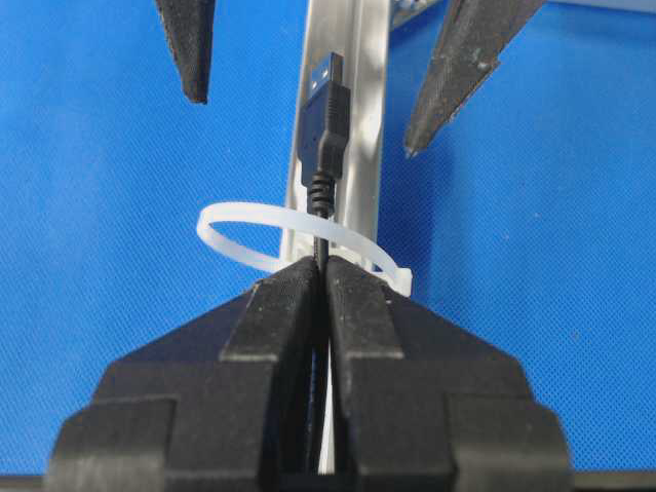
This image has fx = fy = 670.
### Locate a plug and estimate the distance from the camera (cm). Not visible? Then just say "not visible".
(x=325, y=112), 16.6cm

